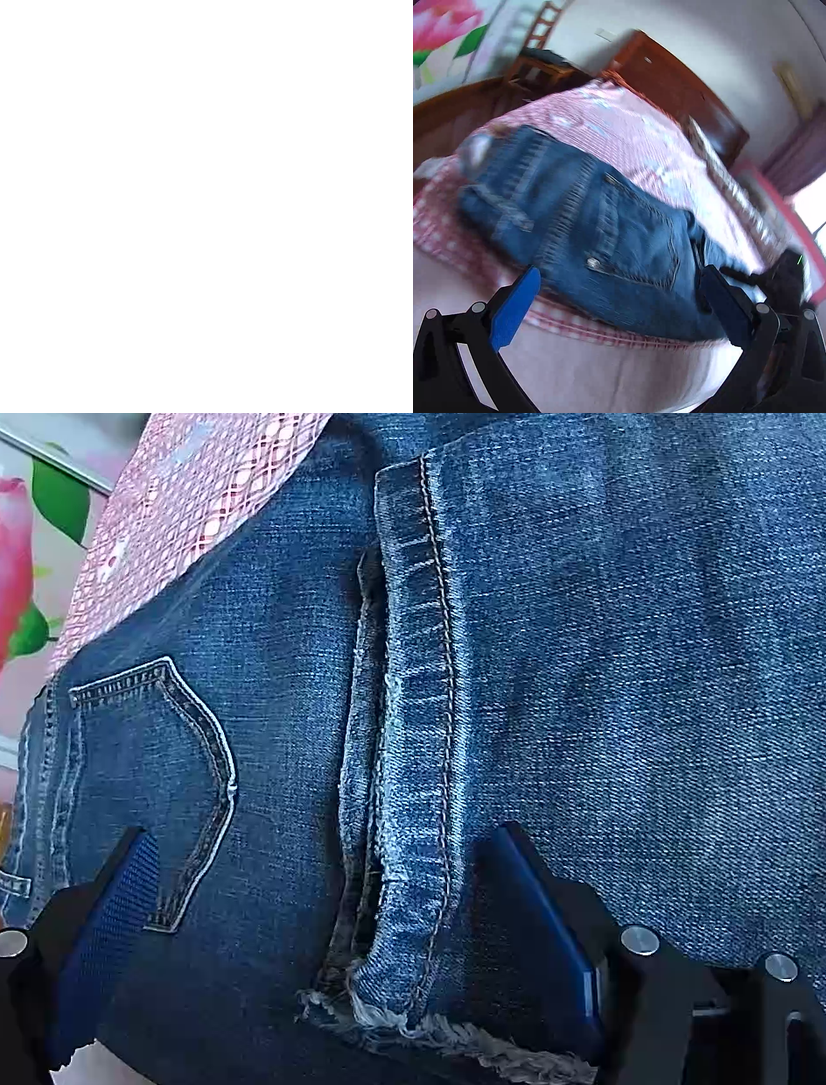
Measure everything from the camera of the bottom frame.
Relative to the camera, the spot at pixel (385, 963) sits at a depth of 121 millimetres.
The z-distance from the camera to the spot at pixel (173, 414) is 457 millimetres.
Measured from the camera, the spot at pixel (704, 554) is 104 millimetres away.
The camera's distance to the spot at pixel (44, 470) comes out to 1071 millimetres.
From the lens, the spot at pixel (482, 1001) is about 109 millimetres away.
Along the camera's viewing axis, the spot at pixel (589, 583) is 119 millimetres out.
